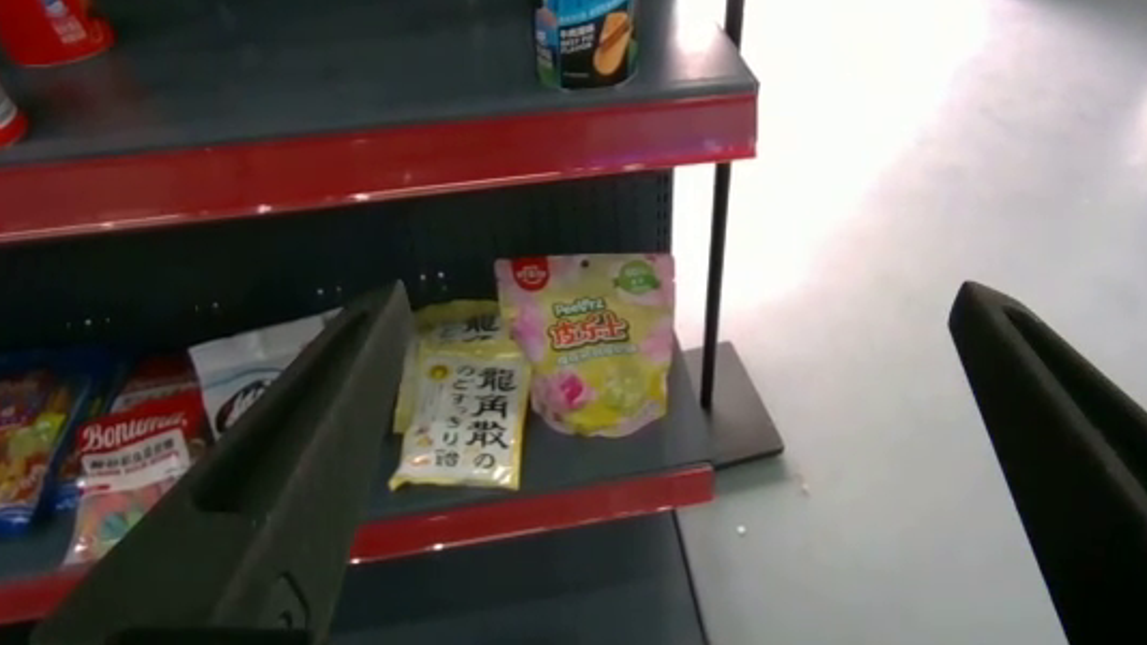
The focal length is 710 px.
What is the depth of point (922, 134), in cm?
223.7
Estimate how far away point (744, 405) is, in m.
1.445
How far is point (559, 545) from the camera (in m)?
1.124
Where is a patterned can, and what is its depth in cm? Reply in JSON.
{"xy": [589, 7], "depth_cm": 39.7}
